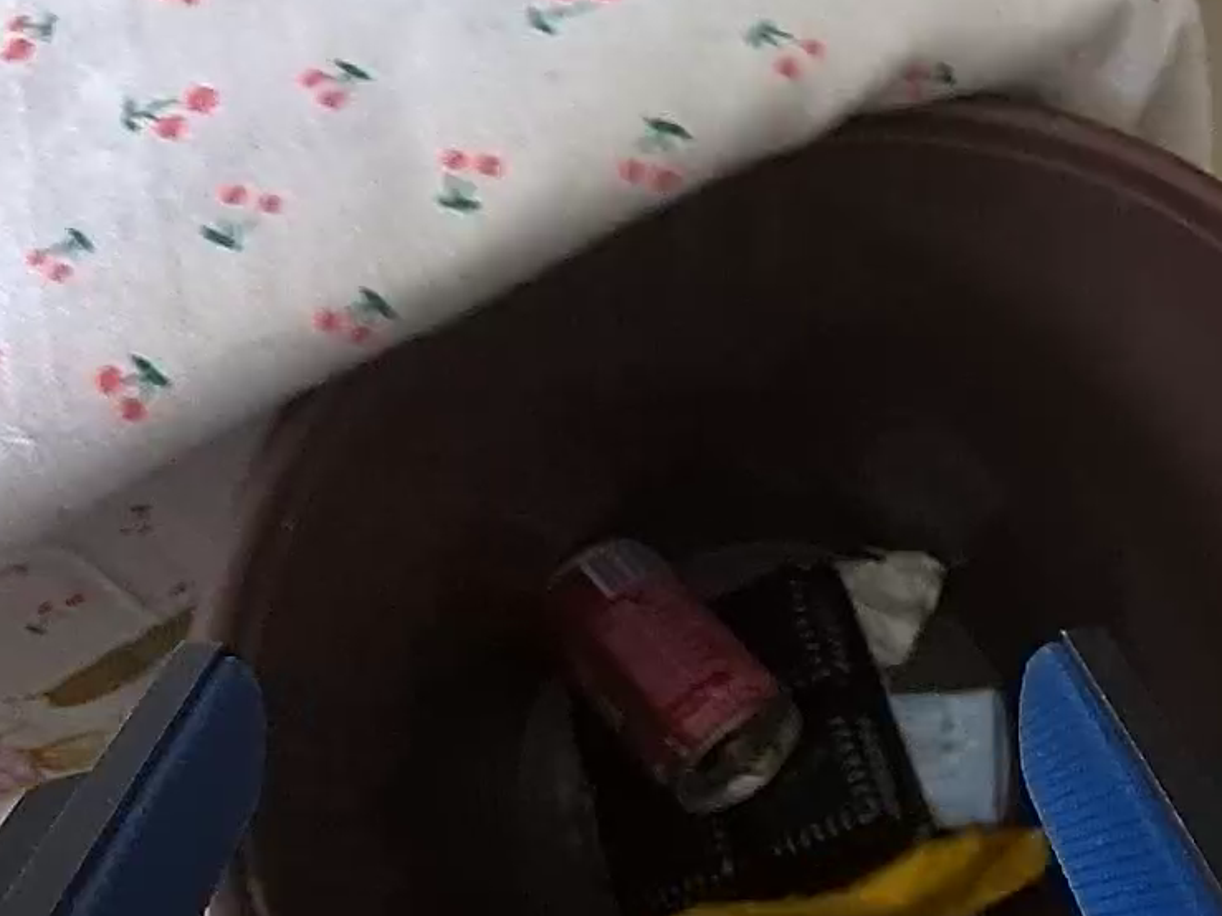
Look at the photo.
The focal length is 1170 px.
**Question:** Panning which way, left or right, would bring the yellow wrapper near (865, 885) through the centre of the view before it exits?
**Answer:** right

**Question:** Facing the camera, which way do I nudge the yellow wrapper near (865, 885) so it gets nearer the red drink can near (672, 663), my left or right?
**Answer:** right

